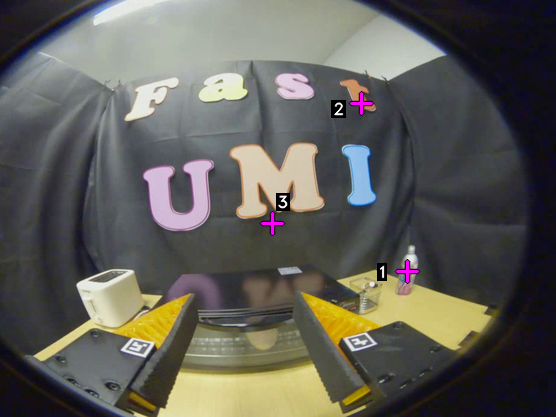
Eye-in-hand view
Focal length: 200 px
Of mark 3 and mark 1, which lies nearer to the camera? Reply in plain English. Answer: The closer one is mark 1.
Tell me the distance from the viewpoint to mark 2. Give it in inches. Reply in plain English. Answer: Close to 32.7 inches.
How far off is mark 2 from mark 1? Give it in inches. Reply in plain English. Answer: My estimate is 35.9 inches.
